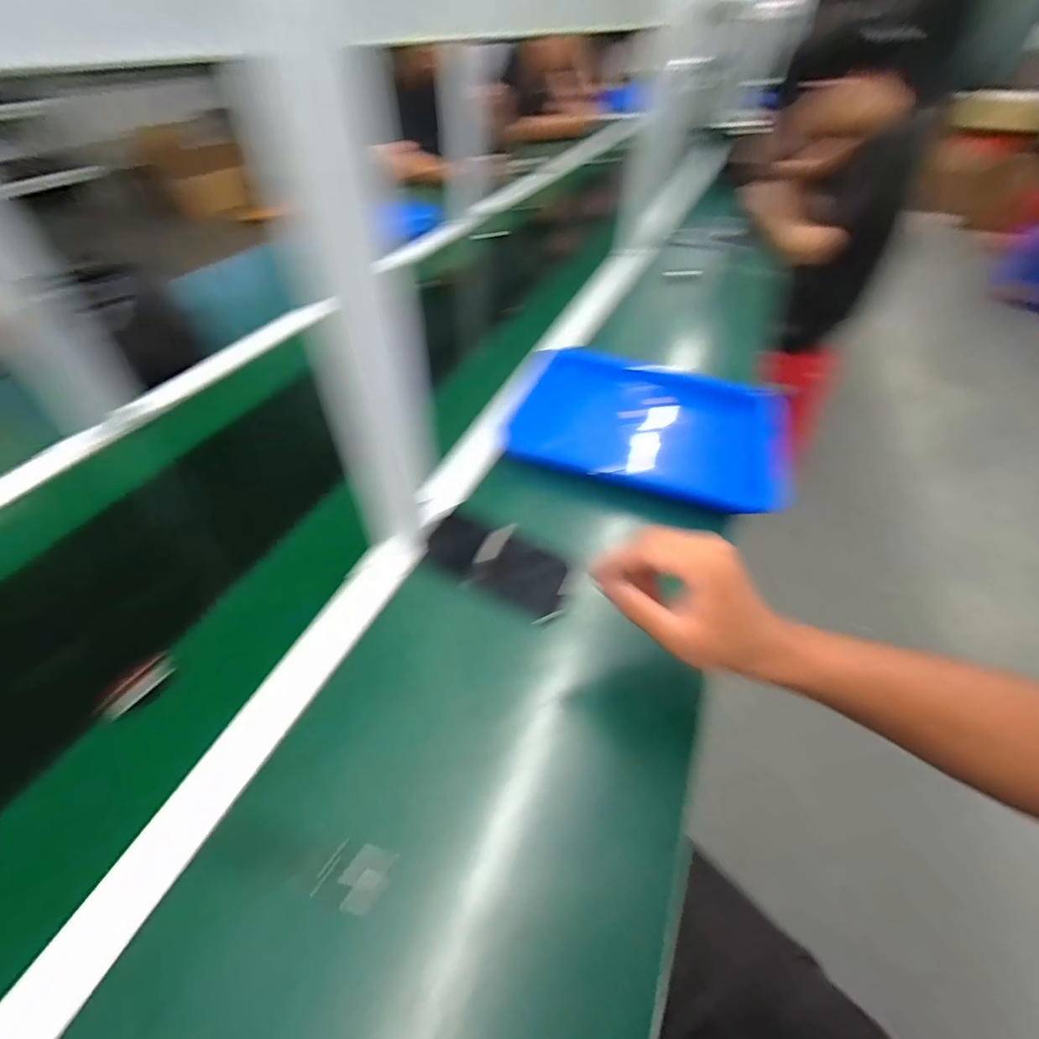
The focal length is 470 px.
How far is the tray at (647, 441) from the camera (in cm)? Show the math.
Opposite edges: (506, 425), (791, 487)
Real size ≈ 38.2 cm
Size in the image = √((791 − 506)² + (487 − 425)²) = 292 px
Depth = focal length × real size ÷ size in the image = 470 × 38.2 ÷ 292 = 61.5 cm
